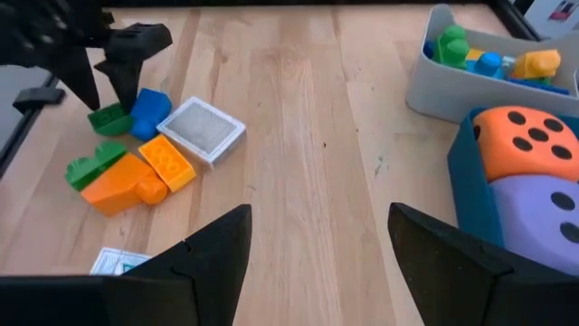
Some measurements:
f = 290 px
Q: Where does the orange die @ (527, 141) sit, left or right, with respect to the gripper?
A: right
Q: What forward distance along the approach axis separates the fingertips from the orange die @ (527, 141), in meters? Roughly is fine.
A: 0.16
